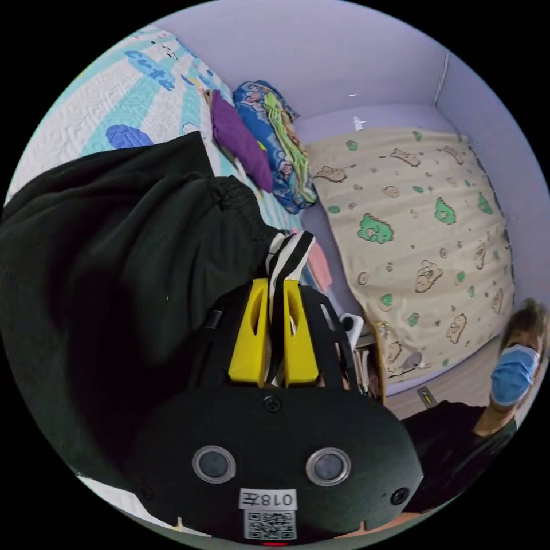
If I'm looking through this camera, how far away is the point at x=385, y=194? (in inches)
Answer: 41 in.
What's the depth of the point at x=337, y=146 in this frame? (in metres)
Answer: 1.15 m.
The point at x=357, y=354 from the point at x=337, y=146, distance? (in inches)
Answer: 69 in.
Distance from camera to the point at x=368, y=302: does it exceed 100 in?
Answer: No.
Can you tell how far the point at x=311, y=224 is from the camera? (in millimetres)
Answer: 1385 mm.
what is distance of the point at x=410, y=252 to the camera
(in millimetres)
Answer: 1043 mm.
